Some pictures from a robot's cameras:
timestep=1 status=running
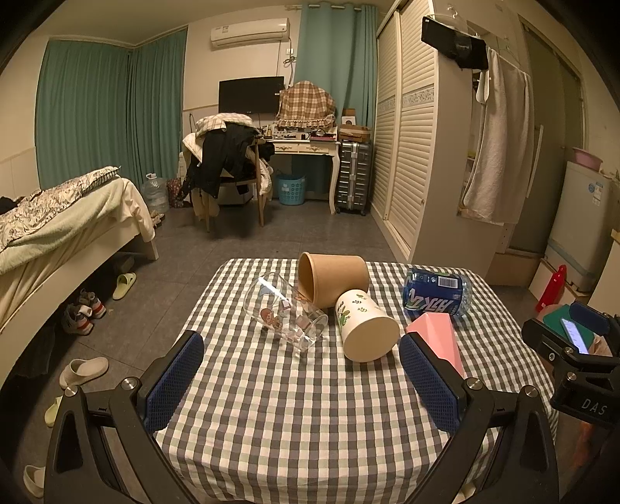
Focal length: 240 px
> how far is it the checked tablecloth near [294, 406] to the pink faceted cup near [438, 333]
about 18.1 centimetres
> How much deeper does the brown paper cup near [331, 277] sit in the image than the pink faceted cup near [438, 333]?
about 8.4 centimetres
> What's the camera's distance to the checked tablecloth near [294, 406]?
about 22.2 centimetres
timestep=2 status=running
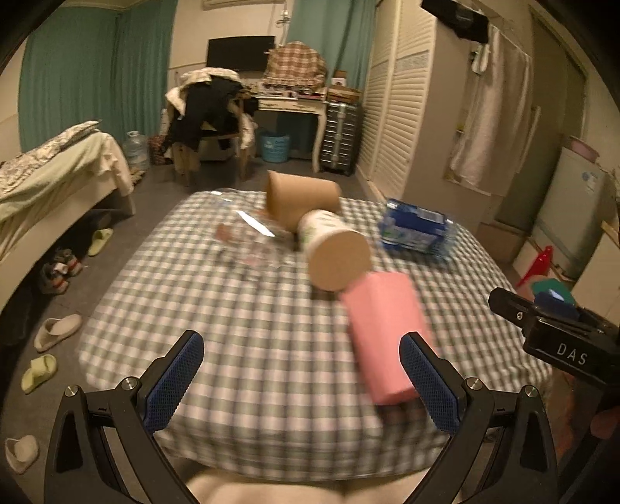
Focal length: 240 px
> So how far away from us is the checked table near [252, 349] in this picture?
about 18.9 centimetres
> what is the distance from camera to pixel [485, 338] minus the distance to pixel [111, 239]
about -85.6 centimetres
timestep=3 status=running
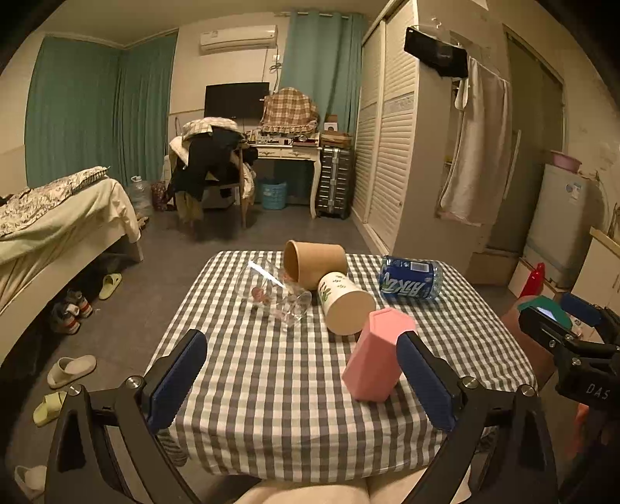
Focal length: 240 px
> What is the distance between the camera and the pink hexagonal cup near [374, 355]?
about 19.9 centimetres
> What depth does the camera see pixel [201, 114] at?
about 217.7 centimetres
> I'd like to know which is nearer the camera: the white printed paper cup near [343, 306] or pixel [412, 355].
pixel [412, 355]
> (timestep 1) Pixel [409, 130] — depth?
about 132.4 centimetres
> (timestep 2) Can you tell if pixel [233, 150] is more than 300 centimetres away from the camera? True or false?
false
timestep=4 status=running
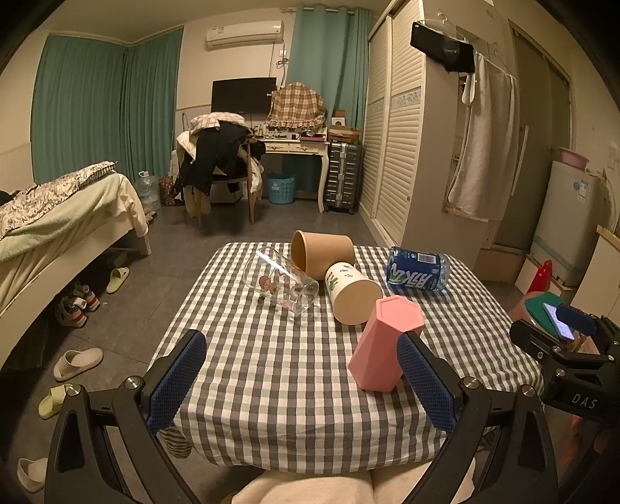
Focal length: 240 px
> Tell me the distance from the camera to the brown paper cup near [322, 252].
about 36.3 centimetres
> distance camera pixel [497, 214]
about 108.1 centimetres
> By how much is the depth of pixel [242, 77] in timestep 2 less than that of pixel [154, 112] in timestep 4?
35.6 centimetres
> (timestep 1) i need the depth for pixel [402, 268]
about 45.8 centimetres
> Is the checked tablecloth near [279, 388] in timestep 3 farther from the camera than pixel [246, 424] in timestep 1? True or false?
true
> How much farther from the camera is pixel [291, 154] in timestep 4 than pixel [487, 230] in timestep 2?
118.5 centimetres
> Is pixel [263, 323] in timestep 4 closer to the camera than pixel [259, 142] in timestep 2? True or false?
true
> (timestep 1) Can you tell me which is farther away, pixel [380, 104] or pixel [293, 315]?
pixel [380, 104]
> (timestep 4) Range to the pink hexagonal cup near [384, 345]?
about 19.9 centimetres
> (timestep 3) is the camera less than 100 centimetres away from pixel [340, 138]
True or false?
false
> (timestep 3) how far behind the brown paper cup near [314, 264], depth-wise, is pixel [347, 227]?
about 180.6 centimetres
